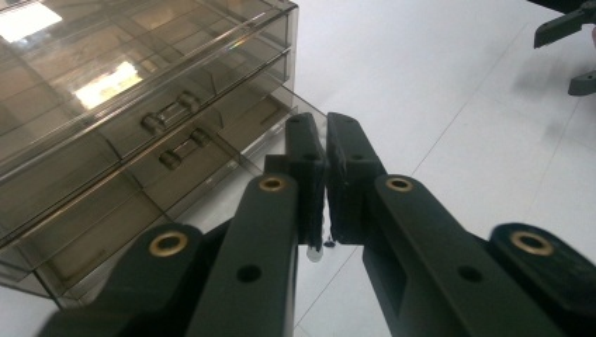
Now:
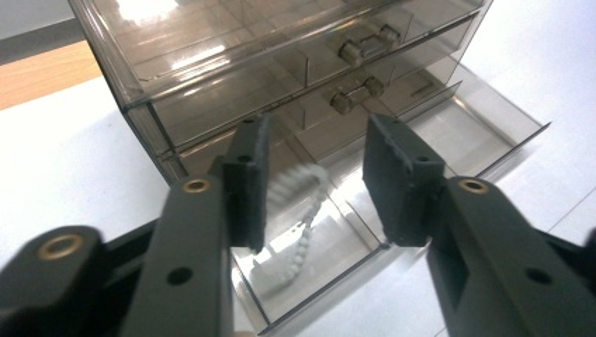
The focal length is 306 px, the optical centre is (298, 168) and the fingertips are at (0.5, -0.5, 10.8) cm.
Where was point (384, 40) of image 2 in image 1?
[185, 104]
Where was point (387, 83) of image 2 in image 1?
[219, 127]
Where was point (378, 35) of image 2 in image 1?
[179, 101]
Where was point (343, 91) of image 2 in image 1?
[170, 148]
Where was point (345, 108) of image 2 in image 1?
[172, 165]
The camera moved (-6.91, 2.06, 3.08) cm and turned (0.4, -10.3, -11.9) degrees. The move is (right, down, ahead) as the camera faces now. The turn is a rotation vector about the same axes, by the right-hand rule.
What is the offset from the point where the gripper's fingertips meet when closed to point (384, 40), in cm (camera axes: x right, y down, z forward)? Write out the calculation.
In image 1: (185, 104)
Lens distortion: small
Corrected for the turn = (185, 104) rotated by (-0.4, 10.3, 11.9) degrees = (258, 94)
Parallax in x = 258 - 384 = -126 px
Pixels from centre = 258 - 298 = -40 px
Depth = (focal length * move right - pixels from centre * move ahead) / parallax = (306 * (-6.91) - (-40) * 3.08) / (-126) = (-2114.46 - (-123.2)) / (-126) = -1991.26 / (-126) = 15.8 cm
Right of the camera = (x - centre x) * depth / focal length = (384 - 298) * 15.8 / 306 = 4.4 cm
Down from the camera = (y - centre y) * depth / focal length = (40 - 168) * 15.8 / 306 = -6.6 cm
Offset = (right, down, depth) - fingertips = (4.4, -6.6, 15.8) - (0.5, -0.5, 10.8) = (3.9, -6.1, 5.0) cm
Is that point where the fingertips would close? no
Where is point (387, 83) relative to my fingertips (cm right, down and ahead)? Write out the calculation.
In image 1: (219, 127)
Lens distortion: small
Corrected for the turn = (219, 127) rotated by (-0.4, 10.3, 11.9) degrees = (285, 121)
Parallax in x = 285 - 387 = -102 px
Pixels from centre = 285 - 298 = -13 px
Depth = (focal length * move right - pixels from centre * move ahead) / parallax = (306 * (-6.91) - (-13) * 3.08) / (-102) = (-2114.46 - (-40.04)) / (-102) = -2074.42 / (-102) = 20.3 cm
Right of the camera = (x - centre x) * depth / focal length = (387 - 298) * 20.3 / 306 = 5.9 cm
Down from the camera = (y - centre y) * depth / focal length = (83 - 168) * 20.3 / 306 = -5.6 cm
Offset = (right, down, depth) - fingertips = (5.9, -5.6, 20.3) - (0.5, -0.5, 10.8) = (5.4, -5.1, 9.5) cm
Is that point where the fingertips would close? no
